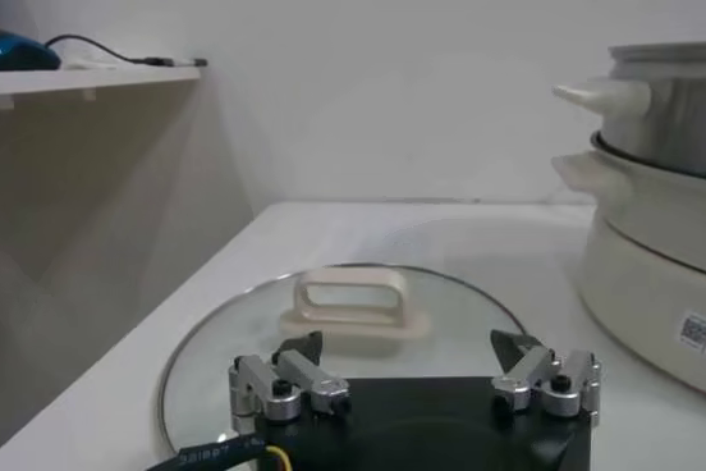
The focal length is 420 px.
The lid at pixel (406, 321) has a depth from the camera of 32 cm.
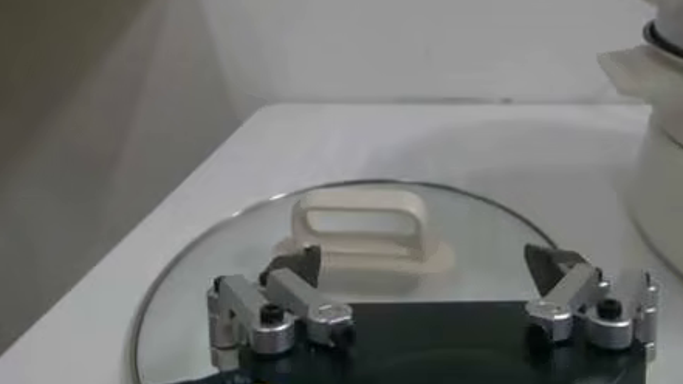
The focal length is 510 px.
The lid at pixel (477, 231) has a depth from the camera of 39 cm.
